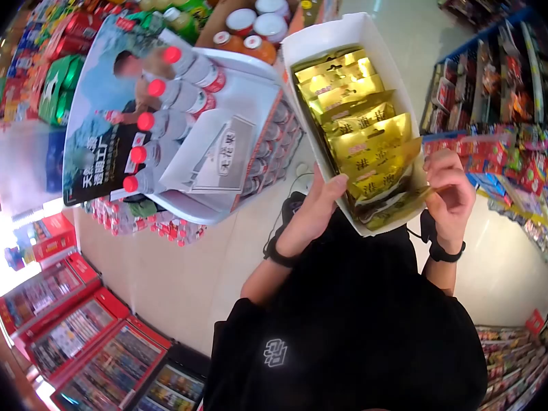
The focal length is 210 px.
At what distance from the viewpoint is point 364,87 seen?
221 mm

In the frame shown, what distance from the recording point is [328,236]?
0.332m

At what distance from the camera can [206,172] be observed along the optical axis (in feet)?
1.187

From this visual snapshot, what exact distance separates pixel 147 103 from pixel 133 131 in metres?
0.063

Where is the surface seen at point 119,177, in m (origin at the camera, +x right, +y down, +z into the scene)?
(-0.328, -0.056, 0.355)

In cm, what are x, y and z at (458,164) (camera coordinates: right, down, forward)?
(20.8, -4.5, 16.5)

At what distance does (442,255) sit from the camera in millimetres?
256

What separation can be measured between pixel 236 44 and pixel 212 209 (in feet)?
1.377

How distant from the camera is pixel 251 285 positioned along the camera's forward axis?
366 mm

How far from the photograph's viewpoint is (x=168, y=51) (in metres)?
0.261

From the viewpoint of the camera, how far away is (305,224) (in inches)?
10.18

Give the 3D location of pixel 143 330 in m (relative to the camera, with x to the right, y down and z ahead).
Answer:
(-1.746, 1.677, 2.043)

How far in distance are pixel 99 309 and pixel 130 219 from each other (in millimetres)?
2418

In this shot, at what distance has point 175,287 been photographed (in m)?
1.971

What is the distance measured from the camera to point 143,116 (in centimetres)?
29.5
